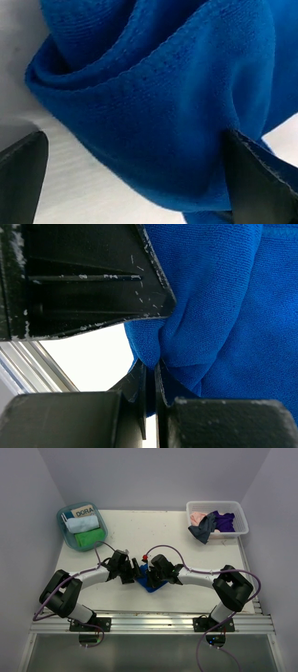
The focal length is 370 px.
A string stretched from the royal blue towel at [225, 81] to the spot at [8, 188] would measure 8 centimeters.
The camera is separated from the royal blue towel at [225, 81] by 14 centimeters.
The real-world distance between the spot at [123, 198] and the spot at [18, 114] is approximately 9 centimeters.
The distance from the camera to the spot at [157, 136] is 13 centimeters.
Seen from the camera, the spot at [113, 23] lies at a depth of 12 centimeters.
